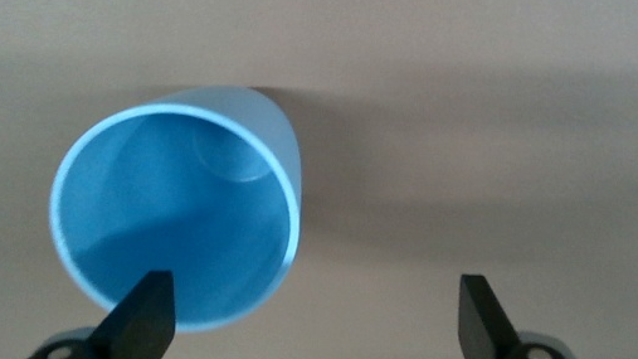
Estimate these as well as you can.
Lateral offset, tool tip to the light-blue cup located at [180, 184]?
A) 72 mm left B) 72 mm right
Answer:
A
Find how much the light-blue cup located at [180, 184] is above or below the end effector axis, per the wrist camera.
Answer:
14 mm up.
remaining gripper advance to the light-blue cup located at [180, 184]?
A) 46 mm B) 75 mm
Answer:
B
